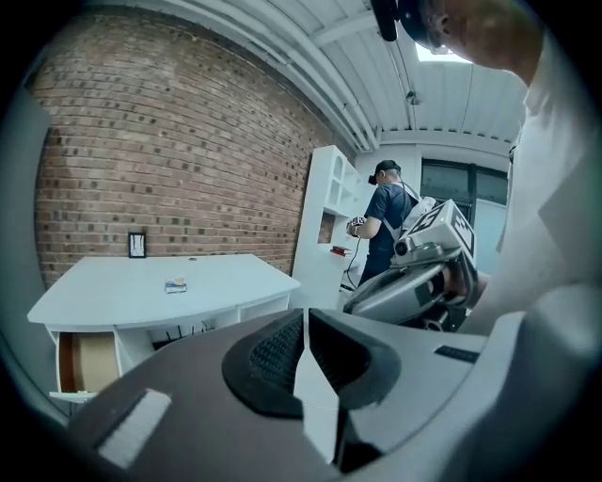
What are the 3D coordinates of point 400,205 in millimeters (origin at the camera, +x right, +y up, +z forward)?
(529, 181, 683)

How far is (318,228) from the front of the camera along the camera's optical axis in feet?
4.650

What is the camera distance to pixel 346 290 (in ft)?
3.901

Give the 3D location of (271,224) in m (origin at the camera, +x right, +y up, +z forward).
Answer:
(-0.310, 0.135, 1.335)

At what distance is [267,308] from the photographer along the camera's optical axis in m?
0.834

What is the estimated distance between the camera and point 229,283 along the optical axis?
63.4cm

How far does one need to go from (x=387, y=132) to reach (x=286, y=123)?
2045 millimetres

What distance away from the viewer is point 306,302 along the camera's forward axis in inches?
59.09

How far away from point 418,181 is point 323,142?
1672 millimetres

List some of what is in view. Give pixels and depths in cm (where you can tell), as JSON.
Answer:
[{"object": "person", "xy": [386, 226]}, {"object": "packet", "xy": [174, 285], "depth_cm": 44.8}]

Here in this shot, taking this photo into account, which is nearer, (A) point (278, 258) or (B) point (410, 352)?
(B) point (410, 352)

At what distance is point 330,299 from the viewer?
1312mm

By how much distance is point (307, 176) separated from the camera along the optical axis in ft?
5.142

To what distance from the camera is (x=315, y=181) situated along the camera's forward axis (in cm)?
144.9

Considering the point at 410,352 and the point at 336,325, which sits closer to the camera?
the point at 410,352

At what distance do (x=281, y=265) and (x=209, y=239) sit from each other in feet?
2.666

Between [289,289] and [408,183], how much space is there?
2.481 metres

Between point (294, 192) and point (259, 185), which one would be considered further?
point (294, 192)
